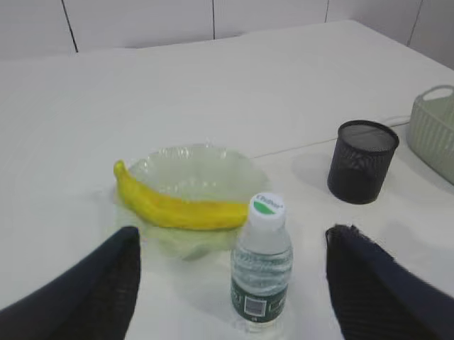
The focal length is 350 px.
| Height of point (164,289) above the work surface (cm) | 0 |
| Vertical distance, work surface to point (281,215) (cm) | 18 |
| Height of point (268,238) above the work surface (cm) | 15 |
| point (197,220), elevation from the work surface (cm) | 3 |
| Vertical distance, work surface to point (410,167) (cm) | 0 |
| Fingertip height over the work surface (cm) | 29 |
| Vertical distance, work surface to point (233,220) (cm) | 3 |
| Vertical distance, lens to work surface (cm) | 39 |
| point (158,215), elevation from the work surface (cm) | 3 |
